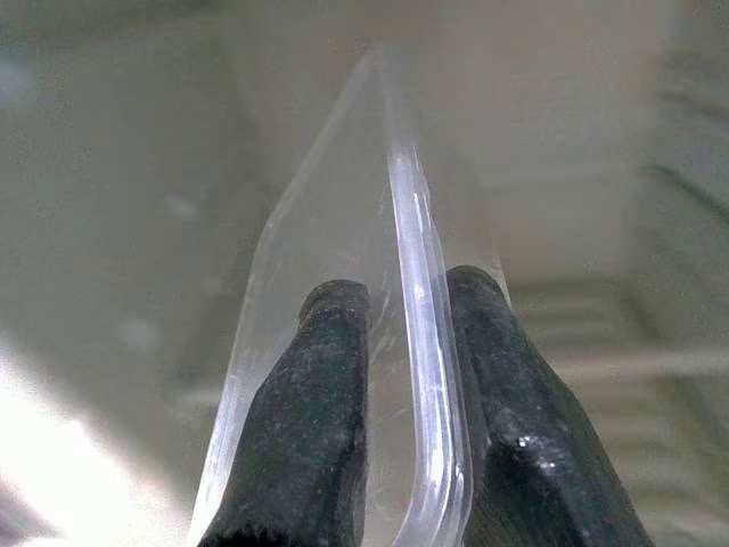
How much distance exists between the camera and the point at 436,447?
66mm

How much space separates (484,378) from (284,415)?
2.8cm

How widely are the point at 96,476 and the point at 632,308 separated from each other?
1.507 feet

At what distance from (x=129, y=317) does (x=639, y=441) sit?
36.9 cm

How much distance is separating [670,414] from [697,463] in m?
0.040

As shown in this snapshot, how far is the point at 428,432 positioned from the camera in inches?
2.65

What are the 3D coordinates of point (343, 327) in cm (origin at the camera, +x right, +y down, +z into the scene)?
(-0.3, 0.9, 7.2)

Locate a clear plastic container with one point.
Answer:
(343,228)

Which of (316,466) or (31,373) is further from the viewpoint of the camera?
(31,373)

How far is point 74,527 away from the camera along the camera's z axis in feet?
0.547

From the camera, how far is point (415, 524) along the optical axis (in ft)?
0.213

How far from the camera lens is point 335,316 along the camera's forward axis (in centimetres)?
7.5

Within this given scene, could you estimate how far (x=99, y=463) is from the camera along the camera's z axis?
186mm

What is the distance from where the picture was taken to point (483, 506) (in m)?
0.060

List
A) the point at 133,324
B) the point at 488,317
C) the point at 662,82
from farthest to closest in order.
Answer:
the point at 662,82 → the point at 133,324 → the point at 488,317

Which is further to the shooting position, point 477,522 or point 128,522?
point 128,522

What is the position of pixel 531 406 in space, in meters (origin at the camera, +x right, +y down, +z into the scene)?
(0.022, 0.018, 0.059)

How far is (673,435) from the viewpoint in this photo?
350mm
